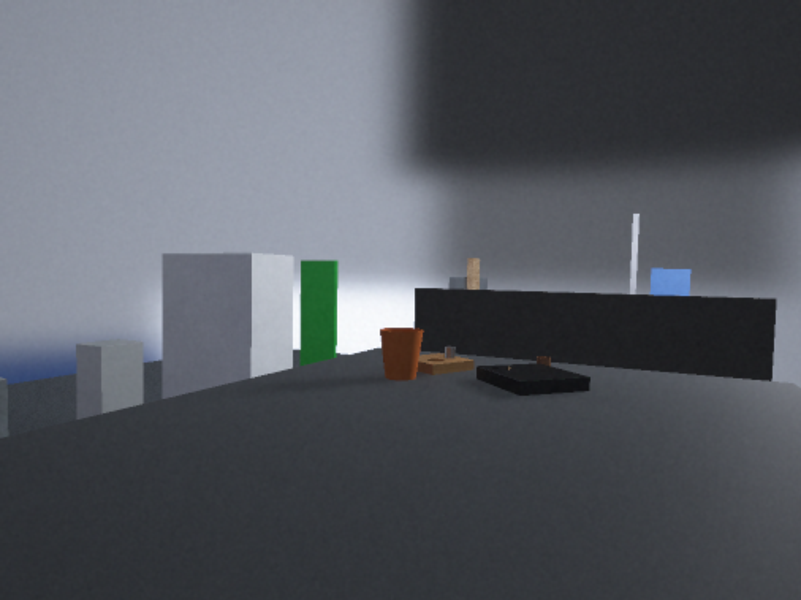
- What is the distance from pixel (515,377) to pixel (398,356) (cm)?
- 23 cm
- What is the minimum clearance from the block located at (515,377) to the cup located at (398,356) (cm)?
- 12 cm
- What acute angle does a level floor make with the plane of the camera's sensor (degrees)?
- 87 degrees
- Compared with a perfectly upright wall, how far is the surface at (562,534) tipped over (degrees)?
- 90 degrees
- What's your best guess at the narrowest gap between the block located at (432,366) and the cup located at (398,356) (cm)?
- 4 cm
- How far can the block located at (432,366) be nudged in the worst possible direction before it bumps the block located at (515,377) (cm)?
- 8 cm
